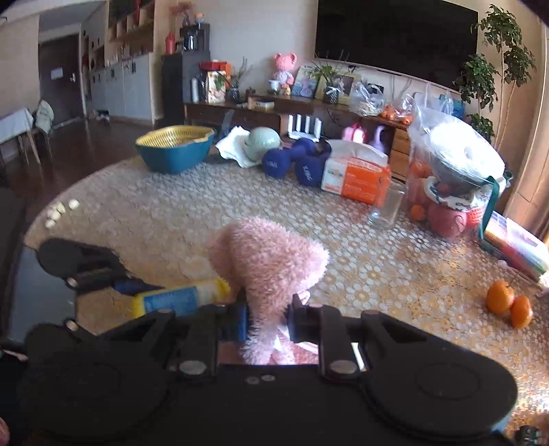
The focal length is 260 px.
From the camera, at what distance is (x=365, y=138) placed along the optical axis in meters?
1.62

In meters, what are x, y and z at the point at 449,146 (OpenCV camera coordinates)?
(0.300, -0.148, 0.333)

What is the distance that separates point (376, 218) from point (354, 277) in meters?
0.15

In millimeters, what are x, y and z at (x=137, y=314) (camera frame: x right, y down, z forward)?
(-115, 69, 194)

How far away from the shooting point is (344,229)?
16.45 inches

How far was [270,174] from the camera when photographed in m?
0.55

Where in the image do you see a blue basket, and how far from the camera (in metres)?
(173, 151), 0.500 metres

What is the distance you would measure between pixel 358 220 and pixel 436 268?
0.540ft

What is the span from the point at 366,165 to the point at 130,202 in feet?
1.55

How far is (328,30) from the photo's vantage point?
143.7 cm

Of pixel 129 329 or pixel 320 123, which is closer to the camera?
pixel 129 329

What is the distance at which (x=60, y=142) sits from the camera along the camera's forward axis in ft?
8.96

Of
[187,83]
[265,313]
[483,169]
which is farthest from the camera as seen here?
[187,83]

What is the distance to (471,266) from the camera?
0.35 metres

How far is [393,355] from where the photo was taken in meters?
0.06

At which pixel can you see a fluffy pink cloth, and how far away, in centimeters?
(268, 264), 12.3 centimeters

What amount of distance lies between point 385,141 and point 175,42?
2.50 metres

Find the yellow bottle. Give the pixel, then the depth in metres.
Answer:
(178, 300), 0.202 metres

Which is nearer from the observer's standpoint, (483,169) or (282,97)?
(483,169)

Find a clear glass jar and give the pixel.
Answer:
[387, 202]

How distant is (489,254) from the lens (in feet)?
1.24
